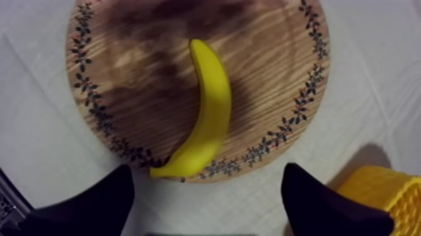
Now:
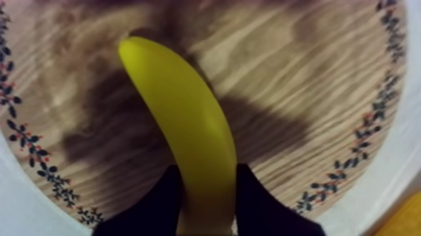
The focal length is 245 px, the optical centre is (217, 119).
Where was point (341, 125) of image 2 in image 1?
[284, 95]
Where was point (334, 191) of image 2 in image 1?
[284, 140]
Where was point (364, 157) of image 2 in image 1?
[304, 118]
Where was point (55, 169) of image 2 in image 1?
[103, 108]
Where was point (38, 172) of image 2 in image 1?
[90, 110]
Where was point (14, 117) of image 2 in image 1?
[83, 71]
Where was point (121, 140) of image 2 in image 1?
[152, 92]
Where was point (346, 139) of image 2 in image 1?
[288, 103]
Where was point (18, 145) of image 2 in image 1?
[80, 90]
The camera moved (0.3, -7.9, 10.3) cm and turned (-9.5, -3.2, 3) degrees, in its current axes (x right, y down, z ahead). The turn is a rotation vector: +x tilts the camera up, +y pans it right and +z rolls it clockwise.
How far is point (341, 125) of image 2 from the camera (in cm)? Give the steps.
In image 1: (284, 95)
Lens distortion: too large to triangulate
Estimated depth: about 15.2 cm
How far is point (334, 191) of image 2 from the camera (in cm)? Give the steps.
In image 1: (284, 140)
Lens distortion: too large to triangulate
Estimated depth: about 16.5 cm
